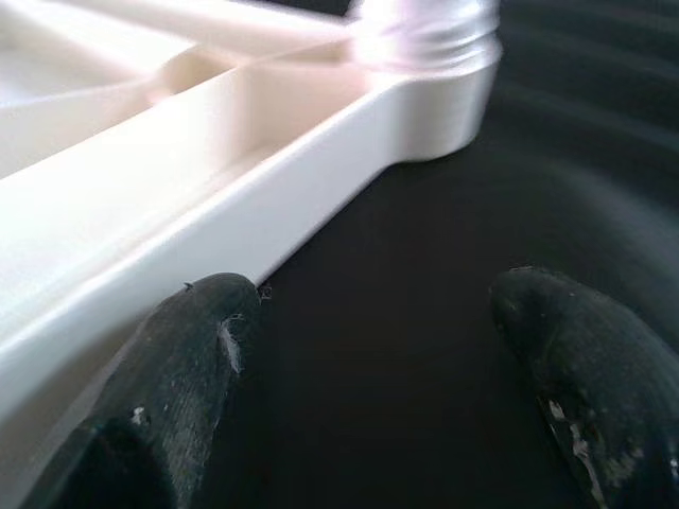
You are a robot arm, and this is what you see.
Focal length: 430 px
Input: Work out which of the spot at pixel [508, 293] and the spot at pixel [462, 148] is closer to the camera.
Output: The spot at pixel [508, 293].
Input: distance camera the spot at pixel [45, 381]
Answer in m.
Output: About 0.073 meters.
Input: Which one is more in the foreground, the spot at pixel [517, 364] or the spot at pixel [403, 42]?
Output: The spot at pixel [517, 364].
Input: How far away does the spot at pixel [137, 348] sit from the point where this was shot (m)?
Output: About 0.065 meters.
Input: Looking at this photo, what's the depth of the spot at pixel [161, 323] (m)?
Output: About 0.070 meters.
Input: So how far is the spot at pixel [403, 42] from the spot at pixel [462, 148] (m)?
Output: About 0.048 meters.
